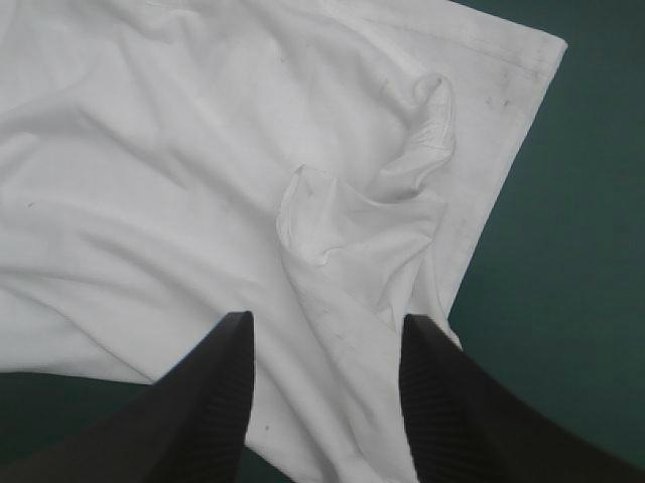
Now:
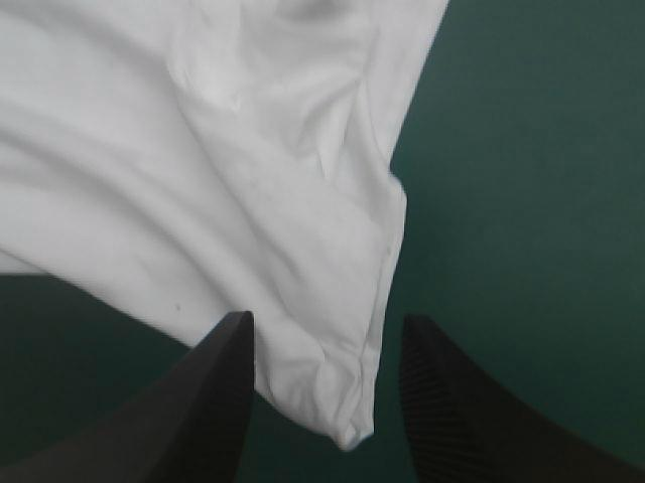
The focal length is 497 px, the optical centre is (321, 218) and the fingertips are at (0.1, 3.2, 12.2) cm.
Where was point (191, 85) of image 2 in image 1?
[293, 243]
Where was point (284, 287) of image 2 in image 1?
[359, 429]
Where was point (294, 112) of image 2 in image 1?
[375, 273]
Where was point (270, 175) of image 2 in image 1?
[354, 329]
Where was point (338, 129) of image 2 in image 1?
[407, 285]
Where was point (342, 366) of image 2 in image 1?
out of view
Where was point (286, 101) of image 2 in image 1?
[368, 262]
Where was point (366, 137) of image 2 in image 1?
[430, 292]
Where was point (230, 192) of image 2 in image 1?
[321, 342]
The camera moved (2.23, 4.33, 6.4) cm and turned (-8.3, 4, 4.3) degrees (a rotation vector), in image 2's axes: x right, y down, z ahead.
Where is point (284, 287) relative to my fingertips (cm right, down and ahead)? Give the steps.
Match in image 1: (359, 429)
Lens distortion: small
With the camera's turn undone = (359, 429) rotated by (8.3, -4, -4.3) degrees = (335, 346)
Shift in y = 346 - 287 = 59 px
Pixels from centre = 346 - 218 = 128 px
Depth = (focal length × move down - pixels from centre × move ahead) / shift = (497 × 4.33 - 128 × 6.4) / 59 = (2152.01 - 819.2) / 59 = 1332.81 / 59 = 22.6 cm
Right of the camera = (x - centre x) × depth / focal length = (284 - 321) × 22.6 / 497 = -1.7 cm
Down from the camera = (y - centre y) × depth / focal length = (287 - 218) × 22.6 / 497 = 3.1 cm
From the fingertips = (right, down, depth) - fingertips = (-1.7, 3.1, 22.6) - (0.1, 3.2, 12.2) = (-1.8, -0.1, 10.4) cm
Between the fingers? no
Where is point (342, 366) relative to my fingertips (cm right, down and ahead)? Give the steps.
Match in image 1: out of view, so can't triangulate
Depth by eye ≈ 24.8 cm
Right of the camera = (x - centre x) × depth / focal length = (342 - 321) × 24.8 / 497 = 1.0 cm
Down from the camera = (y - centre y) × depth / focal length = (366 - 218) × 24.8 / 497 = 7.4 cm
From the fingertips = (right, down, depth) - fingertips = (1.0, 7.4, 24.8) - (0.1, 3.2, 12.2) = (0.9, 4.2, 12.6) cm
Between the fingers? no
